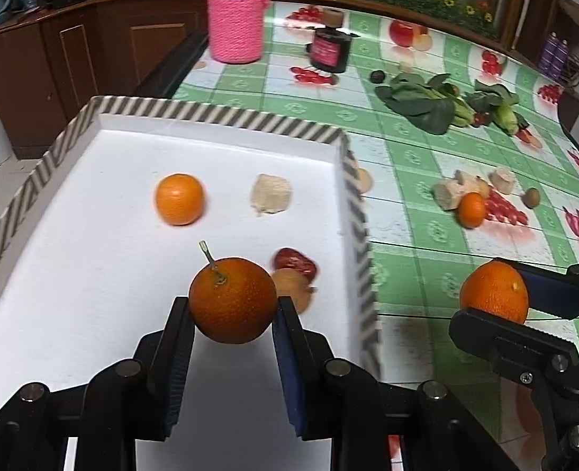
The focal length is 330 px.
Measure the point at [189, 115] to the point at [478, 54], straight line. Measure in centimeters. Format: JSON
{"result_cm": 59.2}

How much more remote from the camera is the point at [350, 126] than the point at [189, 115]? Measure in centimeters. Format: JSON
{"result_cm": 8.6}

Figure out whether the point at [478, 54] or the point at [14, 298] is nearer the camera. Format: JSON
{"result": "point at [14, 298]"}

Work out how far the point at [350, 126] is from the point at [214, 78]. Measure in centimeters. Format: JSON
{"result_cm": 18.2}

